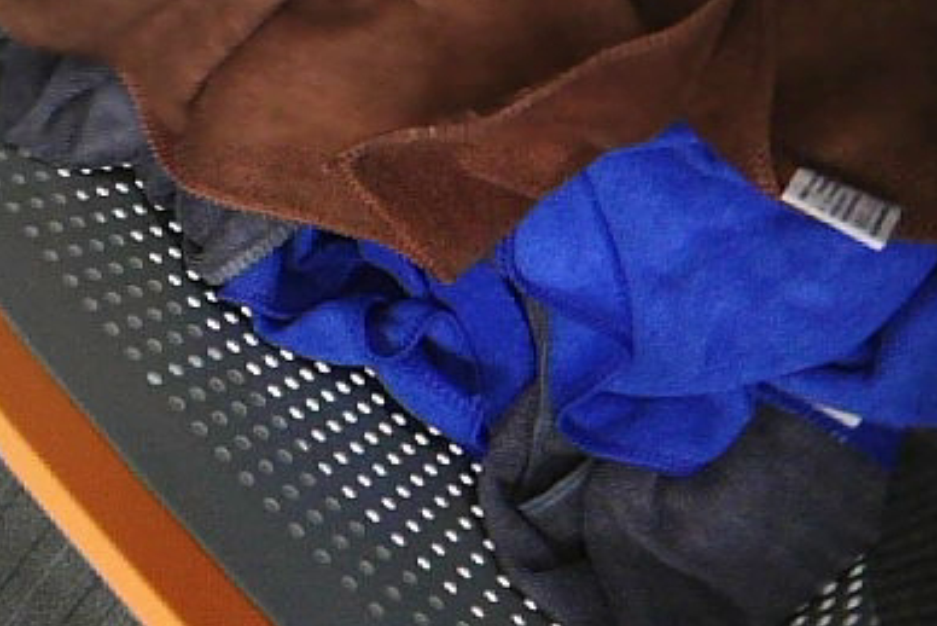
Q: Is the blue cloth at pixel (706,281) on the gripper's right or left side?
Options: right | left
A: right
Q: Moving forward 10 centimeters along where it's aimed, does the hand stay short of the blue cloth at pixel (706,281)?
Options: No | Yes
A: Yes
